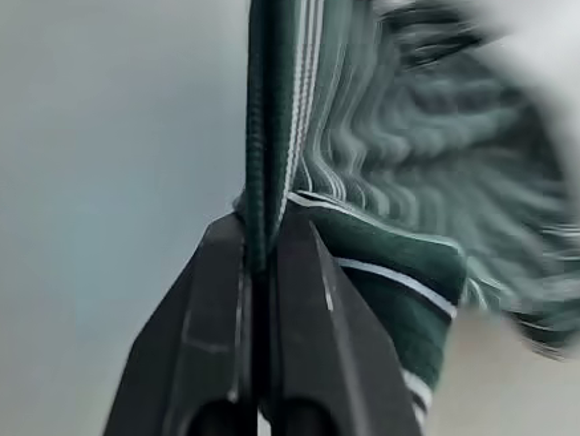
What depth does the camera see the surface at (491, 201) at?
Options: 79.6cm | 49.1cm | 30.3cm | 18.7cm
30.3cm
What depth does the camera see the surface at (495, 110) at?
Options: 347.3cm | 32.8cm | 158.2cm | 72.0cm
32.8cm
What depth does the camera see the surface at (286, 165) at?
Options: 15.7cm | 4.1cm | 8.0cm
8.0cm
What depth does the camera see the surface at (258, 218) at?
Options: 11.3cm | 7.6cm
7.6cm
